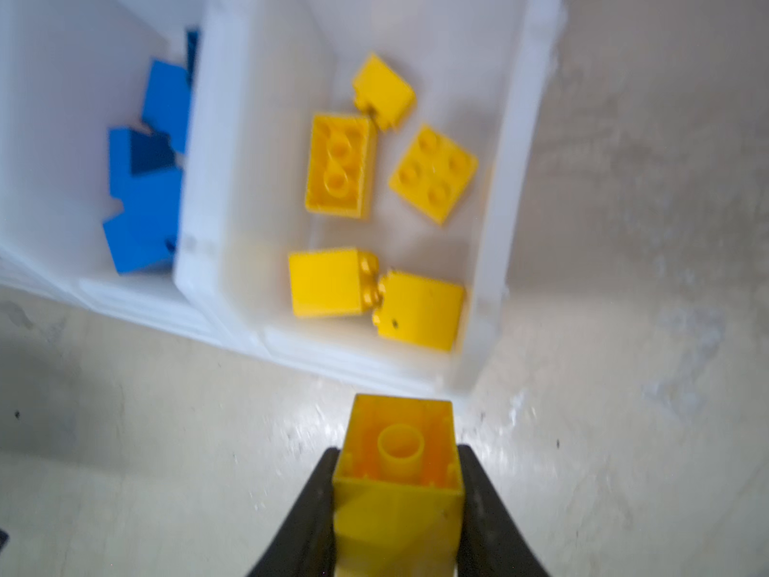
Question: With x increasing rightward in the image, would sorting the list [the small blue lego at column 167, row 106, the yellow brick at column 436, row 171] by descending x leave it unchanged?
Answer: no

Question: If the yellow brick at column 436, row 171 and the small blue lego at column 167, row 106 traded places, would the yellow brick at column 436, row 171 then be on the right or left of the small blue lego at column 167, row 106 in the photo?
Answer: left

